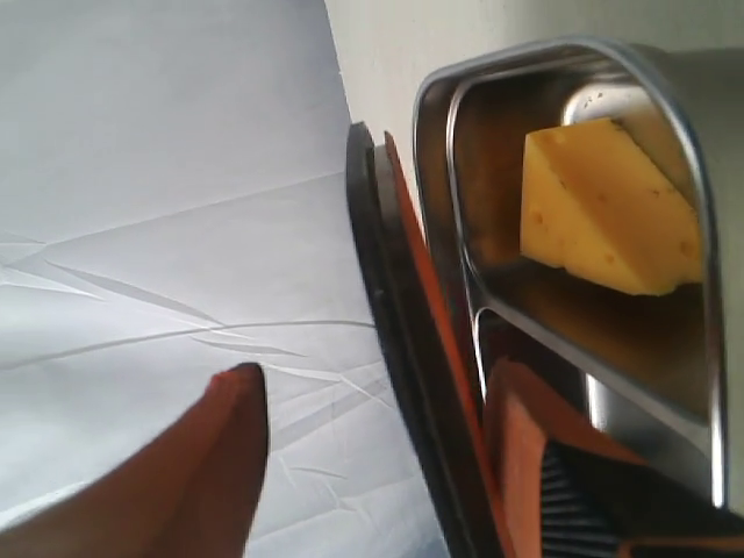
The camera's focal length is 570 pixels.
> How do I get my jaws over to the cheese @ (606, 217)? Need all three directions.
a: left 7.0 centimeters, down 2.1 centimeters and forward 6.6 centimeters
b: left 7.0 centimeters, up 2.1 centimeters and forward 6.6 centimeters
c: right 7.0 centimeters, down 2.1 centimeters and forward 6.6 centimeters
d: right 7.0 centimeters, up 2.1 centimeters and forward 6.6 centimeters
d
